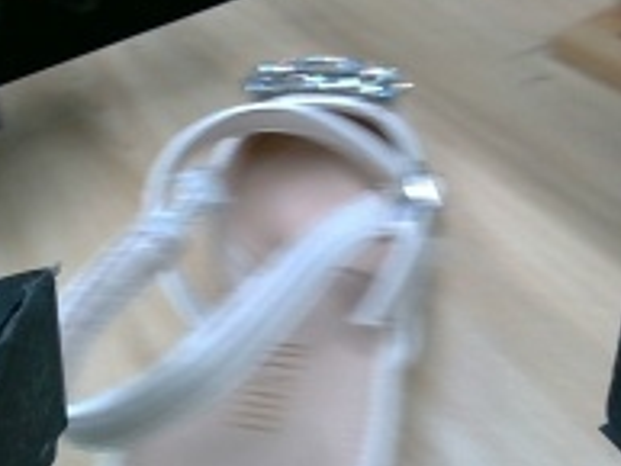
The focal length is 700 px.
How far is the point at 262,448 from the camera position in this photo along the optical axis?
0.189 metres

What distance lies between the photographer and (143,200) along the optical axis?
277 millimetres

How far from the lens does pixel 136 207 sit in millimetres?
274

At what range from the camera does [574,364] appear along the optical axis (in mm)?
206

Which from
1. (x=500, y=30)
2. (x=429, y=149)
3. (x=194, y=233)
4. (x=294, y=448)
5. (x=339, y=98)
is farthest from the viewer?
(x=500, y=30)

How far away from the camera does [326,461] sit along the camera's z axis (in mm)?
187

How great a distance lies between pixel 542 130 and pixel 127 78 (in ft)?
0.644

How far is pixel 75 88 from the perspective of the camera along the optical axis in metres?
0.345

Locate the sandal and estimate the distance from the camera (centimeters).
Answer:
(271,406), 19.4 centimeters

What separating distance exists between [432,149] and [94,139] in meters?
0.148

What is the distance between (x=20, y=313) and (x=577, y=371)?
17.0cm

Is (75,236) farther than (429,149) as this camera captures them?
No

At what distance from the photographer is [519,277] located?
0.232m

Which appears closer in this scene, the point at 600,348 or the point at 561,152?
the point at 600,348

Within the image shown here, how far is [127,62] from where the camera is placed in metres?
0.358

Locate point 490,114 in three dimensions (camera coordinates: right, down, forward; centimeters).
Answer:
(7.5, -4.9, 29.8)

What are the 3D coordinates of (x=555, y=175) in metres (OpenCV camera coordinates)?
(0.091, -0.021, 0.266)

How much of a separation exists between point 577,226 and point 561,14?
15.3 centimetres
